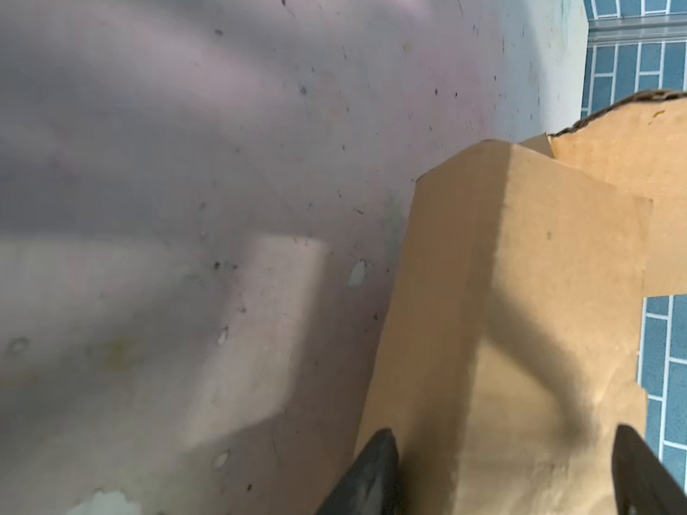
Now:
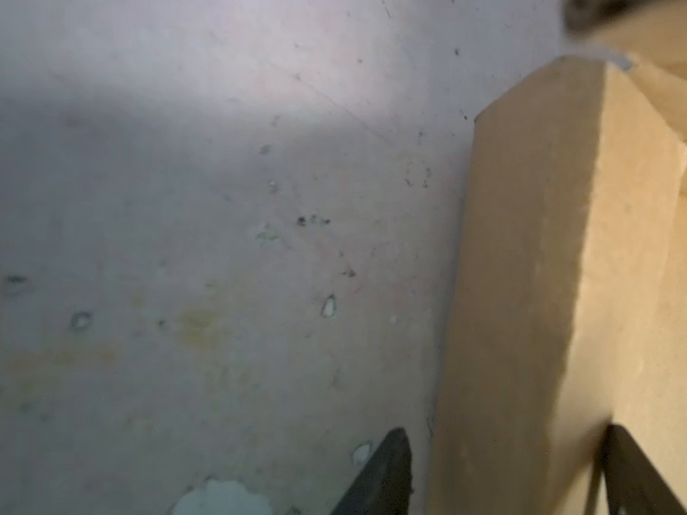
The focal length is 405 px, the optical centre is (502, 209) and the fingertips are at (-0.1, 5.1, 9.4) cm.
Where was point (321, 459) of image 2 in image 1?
[190, 467]
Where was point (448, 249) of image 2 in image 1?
[312, 294]
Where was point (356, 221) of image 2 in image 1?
[255, 267]
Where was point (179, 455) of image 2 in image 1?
[75, 471]
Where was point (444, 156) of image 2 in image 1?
[321, 222]
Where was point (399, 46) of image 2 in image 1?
[309, 137]
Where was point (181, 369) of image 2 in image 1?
[98, 391]
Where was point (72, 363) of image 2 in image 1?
[2, 386]
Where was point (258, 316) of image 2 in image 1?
[168, 344]
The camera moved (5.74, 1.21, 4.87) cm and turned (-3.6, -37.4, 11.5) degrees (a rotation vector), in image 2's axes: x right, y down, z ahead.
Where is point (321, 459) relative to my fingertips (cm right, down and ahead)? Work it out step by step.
Same point in image 1: (190, 467)
Lens distortion: small
Corrected for the turn = (190, 467) rotated by (3.6, 37.4, -11.5) degrees = (544, 412)
Disparity in x = 544 - 321 = 223 px
Pixels from centre = 544 - 502 = 42 px
Depth = (focal length * move right - pixels from centre * move ahead) / disparity = (405 * 5.74 - 42 * 4.87) / 223 = (2324.7 - 204.54) / 223 = 2120.16 / 223 = 9.5 cm
Right of the camera ~ -4.2 cm
Down from the camera ~ 5.4 cm
Offset = (right, down, depth) - fingertips = (-4.2, 5.4, 9.5) - (-0.1, 5.1, 9.4) = (-4.1, 0.3, 0.1) cm
Between the fingers? maybe
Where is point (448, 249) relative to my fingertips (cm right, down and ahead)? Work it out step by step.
Same point in image 1: (312, 294)
Lens distortion: small
Corrected for the turn = (312, 294) rotated by (3.6, 37.4, -11.5) degrees = (606, 270)
Disparity in x = 606 - 448 = 158 px
Pixels from centre = 606 - 502 = 104 px
Depth = (focal length * move right - pixels from centre * move ahead) / disparity = (405 * 5.74 - 104 * 4.87) / 158 = (2324.7 - 506.48) / 158 = 1818.22 / 158 = 11.5 cm
Right of the camera = (x - centre x) * depth / focal length = (448 - 502) * 11.5 / 405 = -1.5 cm
Down from the camera = (y - centre y) * depth / focal length = (249 - 209) * 11.5 / 405 = 1.1 cm
Offset = (right, down, depth) - fingertips = (-1.5, 1.1, 11.5) - (-0.1, 5.1, 9.4) = (-1.4, -4.0, 2.1) cm
Between the fingers? no
